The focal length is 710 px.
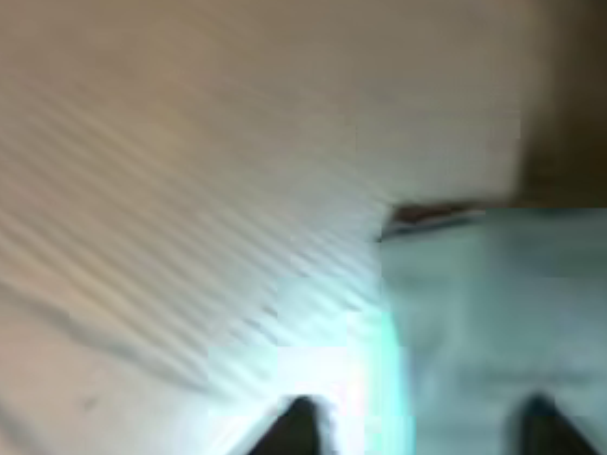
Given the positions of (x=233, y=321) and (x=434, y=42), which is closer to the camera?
(x=434, y=42)

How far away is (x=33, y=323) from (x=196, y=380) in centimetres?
6.4

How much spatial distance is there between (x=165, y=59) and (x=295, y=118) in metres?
0.050

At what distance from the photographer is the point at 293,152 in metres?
0.241

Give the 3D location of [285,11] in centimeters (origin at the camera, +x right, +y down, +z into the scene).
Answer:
(-0.6, -7.2, 23.5)

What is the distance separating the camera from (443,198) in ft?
0.754

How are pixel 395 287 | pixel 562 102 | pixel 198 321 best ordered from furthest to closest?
pixel 198 321, pixel 395 287, pixel 562 102

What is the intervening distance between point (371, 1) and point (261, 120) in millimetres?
55

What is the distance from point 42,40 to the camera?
260 millimetres

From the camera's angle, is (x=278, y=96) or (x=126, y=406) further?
(x=126, y=406)

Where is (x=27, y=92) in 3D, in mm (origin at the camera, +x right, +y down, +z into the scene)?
(-96, -48, 264)

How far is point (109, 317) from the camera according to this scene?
0.269m

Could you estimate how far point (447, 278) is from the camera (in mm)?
233

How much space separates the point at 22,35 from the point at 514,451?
224 millimetres

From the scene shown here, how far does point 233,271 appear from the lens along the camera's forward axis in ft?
0.831

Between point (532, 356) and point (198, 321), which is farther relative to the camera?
point (198, 321)

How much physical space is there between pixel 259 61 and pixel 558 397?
15.1cm

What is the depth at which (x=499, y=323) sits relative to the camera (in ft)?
0.757

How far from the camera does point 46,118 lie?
0.264 meters

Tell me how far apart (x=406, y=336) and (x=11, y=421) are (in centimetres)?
15.2

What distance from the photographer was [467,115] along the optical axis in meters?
0.224

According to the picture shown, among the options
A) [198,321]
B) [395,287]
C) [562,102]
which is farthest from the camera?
[198,321]

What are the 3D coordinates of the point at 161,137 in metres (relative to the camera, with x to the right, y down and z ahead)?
(-0.048, -0.032, 0.253)
